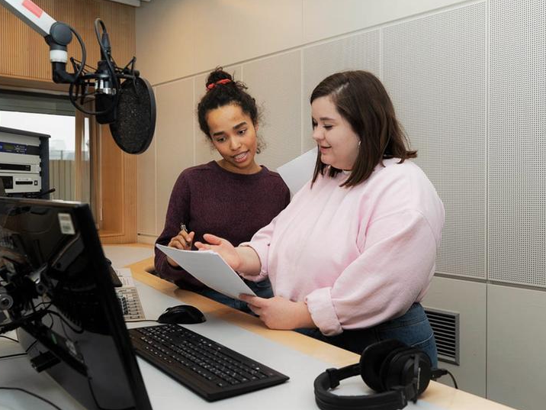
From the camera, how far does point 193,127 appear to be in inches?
160

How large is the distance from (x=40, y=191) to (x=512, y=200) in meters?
2.27

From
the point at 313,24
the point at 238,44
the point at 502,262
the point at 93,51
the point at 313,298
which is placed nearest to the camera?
the point at 313,298

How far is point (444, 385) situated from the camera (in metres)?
1.01

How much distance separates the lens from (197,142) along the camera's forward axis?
4.03 meters

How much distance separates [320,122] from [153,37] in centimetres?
347

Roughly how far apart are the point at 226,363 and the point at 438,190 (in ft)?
5.76

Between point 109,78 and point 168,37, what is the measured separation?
3.13 meters

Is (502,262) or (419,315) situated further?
(502,262)

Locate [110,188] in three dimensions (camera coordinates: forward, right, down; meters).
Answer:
(4.79, -1.52, -0.16)

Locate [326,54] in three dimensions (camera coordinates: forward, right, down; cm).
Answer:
(297, 31, -87)

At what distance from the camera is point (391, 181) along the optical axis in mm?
1287

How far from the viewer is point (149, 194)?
4.62 m

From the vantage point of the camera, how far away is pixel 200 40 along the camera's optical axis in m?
3.98

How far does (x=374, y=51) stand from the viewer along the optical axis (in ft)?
8.94

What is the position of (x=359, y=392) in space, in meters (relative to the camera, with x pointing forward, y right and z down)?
(0.96, 0.16, 0.35)

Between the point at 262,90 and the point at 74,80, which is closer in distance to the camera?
the point at 74,80

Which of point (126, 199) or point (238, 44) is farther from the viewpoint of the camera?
point (126, 199)

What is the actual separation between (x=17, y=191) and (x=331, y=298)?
1.85 metres

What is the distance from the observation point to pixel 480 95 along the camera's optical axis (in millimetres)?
2316

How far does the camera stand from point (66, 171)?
4604mm

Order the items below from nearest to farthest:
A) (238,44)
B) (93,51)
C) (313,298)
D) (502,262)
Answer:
(313,298) → (502,262) → (238,44) → (93,51)

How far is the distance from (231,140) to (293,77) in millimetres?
1313
